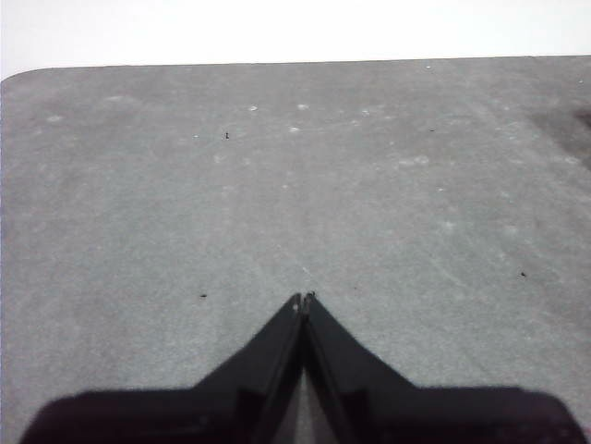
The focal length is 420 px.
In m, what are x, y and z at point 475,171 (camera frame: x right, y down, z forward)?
(0.166, -0.049, 0.405)

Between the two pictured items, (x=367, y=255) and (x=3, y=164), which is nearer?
(x=367, y=255)

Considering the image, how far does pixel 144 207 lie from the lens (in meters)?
0.35

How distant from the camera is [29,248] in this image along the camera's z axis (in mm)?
311

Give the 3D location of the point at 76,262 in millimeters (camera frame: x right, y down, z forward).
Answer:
(-160, 28, 299)

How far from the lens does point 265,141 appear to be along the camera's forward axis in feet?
1.50

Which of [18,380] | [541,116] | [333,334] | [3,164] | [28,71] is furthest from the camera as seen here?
[28,71]

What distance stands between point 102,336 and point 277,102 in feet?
1.26

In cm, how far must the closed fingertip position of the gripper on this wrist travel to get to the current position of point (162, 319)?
15.5

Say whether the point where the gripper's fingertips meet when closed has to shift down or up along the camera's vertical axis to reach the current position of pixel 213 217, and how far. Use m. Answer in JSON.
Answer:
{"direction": "up", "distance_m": 0.031}

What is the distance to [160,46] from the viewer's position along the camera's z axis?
0.66 m

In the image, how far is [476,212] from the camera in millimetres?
350

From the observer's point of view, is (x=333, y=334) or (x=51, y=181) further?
(x=51, y=181)

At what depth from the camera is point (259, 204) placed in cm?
35.8

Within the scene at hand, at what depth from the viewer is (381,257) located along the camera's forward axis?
304mm

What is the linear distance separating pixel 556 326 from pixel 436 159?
0.21 m

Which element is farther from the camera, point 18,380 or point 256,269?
point 256,269

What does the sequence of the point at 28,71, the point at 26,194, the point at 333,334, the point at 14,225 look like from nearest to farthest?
the point at 333,334, the point at 14,225, the point at 26,194, the point at 28,71

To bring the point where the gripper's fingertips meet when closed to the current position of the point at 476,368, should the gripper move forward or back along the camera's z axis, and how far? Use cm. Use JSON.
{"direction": "forward", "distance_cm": 9.8}

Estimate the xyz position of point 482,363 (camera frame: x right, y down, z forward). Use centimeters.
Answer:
(10.0, 7.8, 23.4)

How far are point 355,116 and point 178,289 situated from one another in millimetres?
326

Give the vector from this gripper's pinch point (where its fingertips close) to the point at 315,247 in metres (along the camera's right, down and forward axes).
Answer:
(0.010, -0.008, 0.180)

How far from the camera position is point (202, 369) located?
0.23 meters

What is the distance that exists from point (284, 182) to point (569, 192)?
0.25m

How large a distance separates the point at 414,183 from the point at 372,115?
0.16 m

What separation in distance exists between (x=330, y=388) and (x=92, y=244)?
11.15 inches

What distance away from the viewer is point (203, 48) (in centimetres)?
66.6
